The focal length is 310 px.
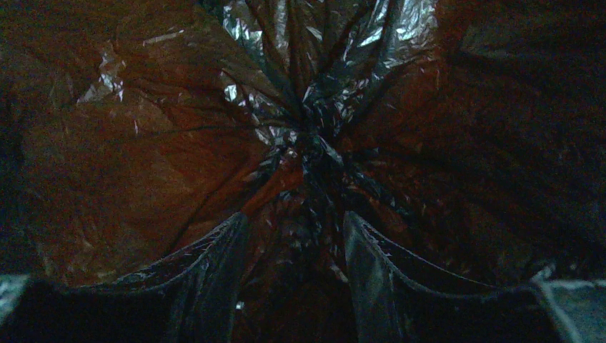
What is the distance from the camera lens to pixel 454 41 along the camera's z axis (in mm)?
159

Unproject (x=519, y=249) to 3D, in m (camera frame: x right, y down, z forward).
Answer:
(0.083, 0.029, 0.117)

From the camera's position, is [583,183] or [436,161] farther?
[436,161]

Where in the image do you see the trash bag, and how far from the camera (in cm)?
[143,143], 18.6 cm

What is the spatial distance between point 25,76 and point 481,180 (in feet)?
0.668

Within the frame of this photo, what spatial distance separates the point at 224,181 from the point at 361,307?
0.145m

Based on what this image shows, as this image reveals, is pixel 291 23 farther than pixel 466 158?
Yes

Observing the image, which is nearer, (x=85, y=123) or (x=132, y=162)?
(x=85, y=123)

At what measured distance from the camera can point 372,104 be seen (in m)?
0.223

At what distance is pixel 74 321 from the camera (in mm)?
40

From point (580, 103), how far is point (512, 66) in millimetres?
34

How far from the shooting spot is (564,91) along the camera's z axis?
0.326 ft

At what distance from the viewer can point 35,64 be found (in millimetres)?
128

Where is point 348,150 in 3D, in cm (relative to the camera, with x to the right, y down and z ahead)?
(3.6, -1.8, 24.6)

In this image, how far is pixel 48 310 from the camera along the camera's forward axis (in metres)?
0.036

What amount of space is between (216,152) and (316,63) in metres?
0.097

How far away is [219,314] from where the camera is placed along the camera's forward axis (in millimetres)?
99

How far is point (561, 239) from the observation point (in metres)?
0.102
